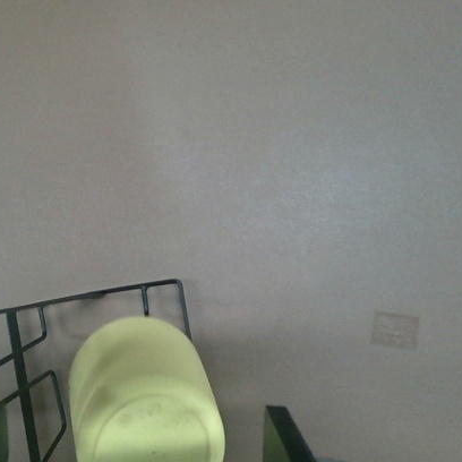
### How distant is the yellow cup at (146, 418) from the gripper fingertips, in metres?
0.004 metres

